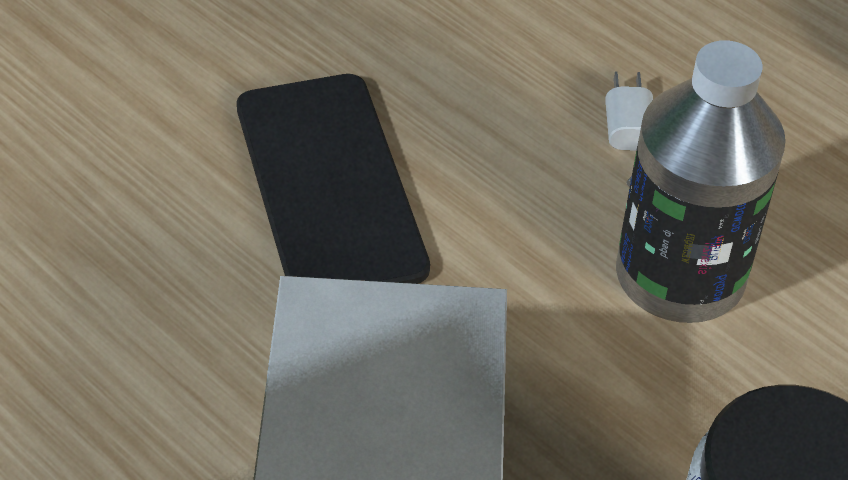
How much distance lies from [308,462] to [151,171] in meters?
0.270

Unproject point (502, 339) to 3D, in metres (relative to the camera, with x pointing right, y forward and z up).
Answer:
(0.034, 0.760, -0.043)

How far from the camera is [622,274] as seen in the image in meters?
0.886

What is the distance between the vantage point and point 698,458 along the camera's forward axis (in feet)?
2.240

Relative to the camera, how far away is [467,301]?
773 mm

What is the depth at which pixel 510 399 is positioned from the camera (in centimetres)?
84.4

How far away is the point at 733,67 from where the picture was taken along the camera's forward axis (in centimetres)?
78.4

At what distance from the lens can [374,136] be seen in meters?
0.943

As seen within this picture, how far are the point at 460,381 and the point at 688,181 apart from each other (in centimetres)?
14.9

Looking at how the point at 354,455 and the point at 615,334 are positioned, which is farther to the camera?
the point at 615,334

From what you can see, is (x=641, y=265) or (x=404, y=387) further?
(x=641, y=265)

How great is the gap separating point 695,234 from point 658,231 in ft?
0.063

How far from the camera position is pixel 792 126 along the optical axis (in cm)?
96.9

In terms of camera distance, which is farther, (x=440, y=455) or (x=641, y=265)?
(x=641, y=265)

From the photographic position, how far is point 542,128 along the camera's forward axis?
962 mm

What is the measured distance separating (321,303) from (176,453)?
0.370 ft

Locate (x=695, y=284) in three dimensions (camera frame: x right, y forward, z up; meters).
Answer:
(0.133, 0.854, -0.022)
